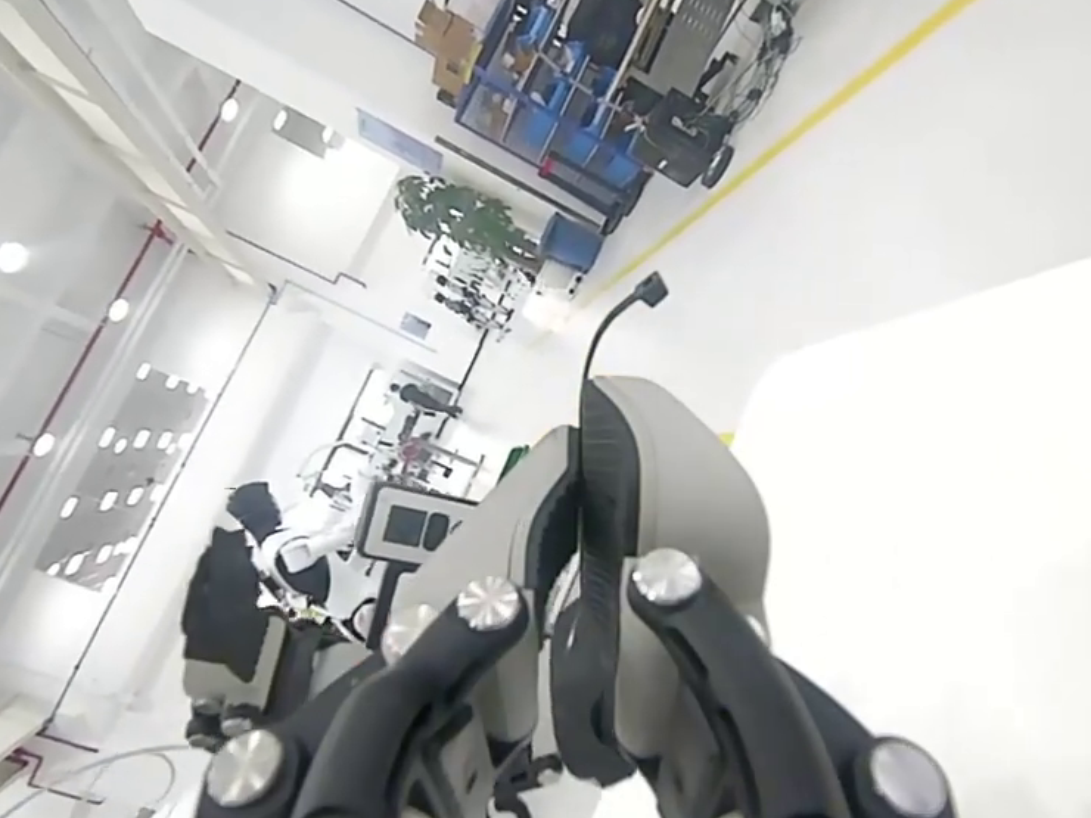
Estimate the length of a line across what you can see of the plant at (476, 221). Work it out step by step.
Actual size: about 136.9 cm
Opposite edges: (395, 194), (530, 240)
Size in the image = sqrt((530 - 395)^2 + (240 - 194)^2) = 143 px
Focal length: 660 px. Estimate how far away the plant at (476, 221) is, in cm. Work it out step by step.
Depth = focal length * actual size / size in the image = 660 * 136.9 / 143 = 631.8 cm
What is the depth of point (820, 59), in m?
2.969
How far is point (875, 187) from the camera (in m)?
2.041
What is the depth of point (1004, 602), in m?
0.317
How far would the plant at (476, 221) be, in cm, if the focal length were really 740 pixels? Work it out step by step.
Depth = focal length * actual size / size in the image = 740 * 136.9 / 143 = 708.4 cm
